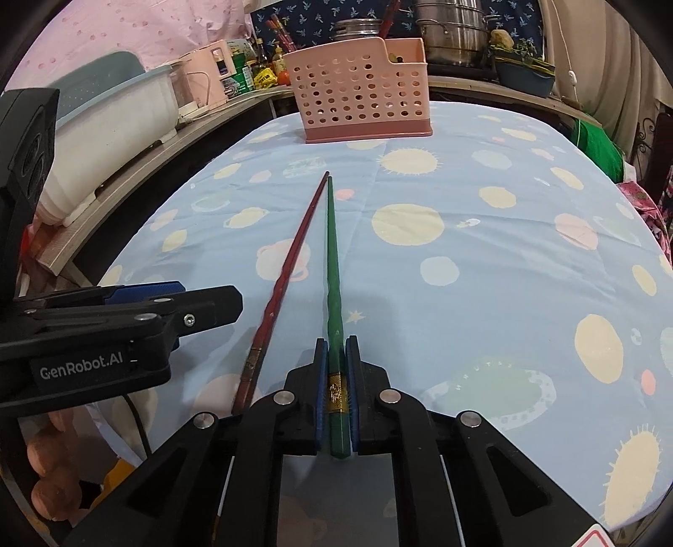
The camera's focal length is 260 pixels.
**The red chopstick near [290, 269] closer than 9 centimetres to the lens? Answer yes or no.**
No.

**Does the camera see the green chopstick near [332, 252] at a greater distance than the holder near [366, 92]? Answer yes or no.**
No.

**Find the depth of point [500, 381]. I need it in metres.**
About 0.10 metres.

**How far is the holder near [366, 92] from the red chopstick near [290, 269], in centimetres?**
About 26 centimetres.

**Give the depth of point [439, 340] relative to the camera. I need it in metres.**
About 0.12 metres.

